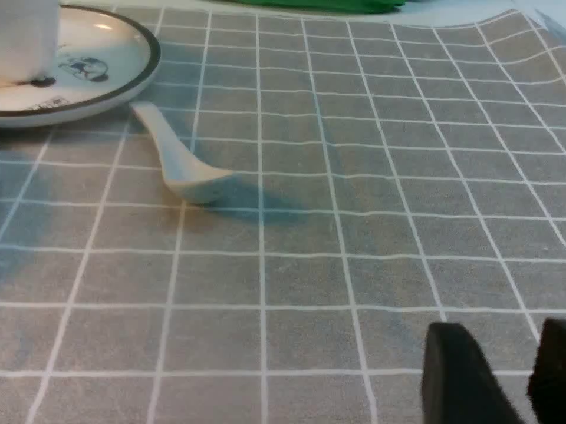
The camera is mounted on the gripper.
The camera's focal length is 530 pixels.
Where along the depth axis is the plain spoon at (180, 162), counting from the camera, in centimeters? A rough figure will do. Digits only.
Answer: 35
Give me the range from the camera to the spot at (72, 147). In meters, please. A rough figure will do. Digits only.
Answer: 0.36
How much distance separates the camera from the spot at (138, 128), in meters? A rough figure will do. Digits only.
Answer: 0.38
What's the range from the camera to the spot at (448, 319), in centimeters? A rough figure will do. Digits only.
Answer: 27
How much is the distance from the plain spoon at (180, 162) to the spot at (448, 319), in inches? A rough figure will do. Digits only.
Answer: 7
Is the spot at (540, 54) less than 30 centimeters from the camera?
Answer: no
